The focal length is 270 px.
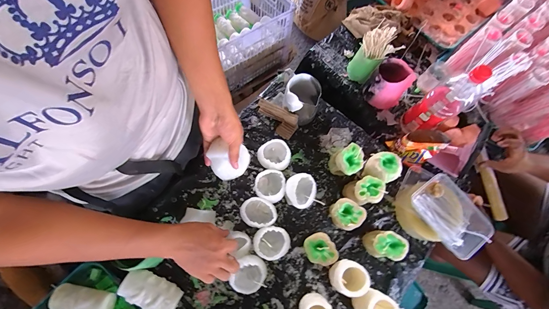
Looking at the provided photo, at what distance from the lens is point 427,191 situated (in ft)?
1.999

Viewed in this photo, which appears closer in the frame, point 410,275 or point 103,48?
point 103,48

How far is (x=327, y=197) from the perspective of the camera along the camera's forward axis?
2.183ft

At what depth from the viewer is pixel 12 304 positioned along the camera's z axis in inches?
46.12

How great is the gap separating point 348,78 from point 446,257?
0.663 meters

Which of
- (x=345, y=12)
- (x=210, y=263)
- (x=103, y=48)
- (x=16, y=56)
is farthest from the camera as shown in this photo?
(x=345, y=12)

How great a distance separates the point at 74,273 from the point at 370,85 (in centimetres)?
81.9

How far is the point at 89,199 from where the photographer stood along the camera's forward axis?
46.5 cm

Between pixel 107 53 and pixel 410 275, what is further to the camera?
pixel 410 275

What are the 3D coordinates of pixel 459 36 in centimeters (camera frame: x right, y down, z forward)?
(54.4, -34.6, 78.2)

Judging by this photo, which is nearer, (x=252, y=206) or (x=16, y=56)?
(x=16, y=56)

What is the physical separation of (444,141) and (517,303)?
1.847 ft

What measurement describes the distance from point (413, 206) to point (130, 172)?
58.5cm

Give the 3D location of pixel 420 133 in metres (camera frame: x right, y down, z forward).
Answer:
(0.360, -0.052, 0.654)

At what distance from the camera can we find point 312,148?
2.300ft

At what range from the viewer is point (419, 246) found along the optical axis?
0.636 m

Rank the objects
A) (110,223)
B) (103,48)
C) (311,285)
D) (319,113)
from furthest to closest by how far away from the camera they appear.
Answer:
(319,113) > (311,285) > (110,223) > (103,48)

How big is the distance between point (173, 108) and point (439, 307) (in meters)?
1.416

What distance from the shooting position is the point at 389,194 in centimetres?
66.9

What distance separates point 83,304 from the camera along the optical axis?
1.741 feet

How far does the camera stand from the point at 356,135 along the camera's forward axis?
71.0 cm

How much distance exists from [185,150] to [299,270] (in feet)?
1.233

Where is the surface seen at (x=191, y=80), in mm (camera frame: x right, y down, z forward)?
(-145, -130, 465)
